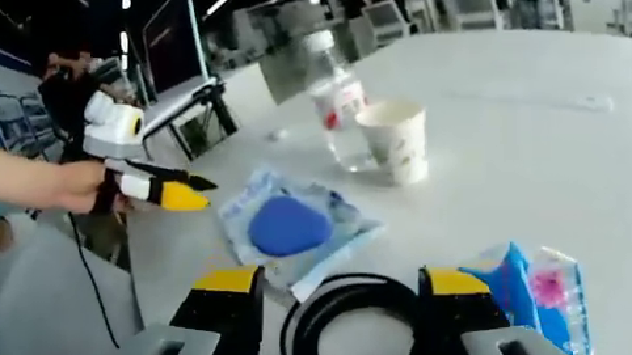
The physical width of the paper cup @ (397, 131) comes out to 59 mm.
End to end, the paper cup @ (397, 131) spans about 93 mm.
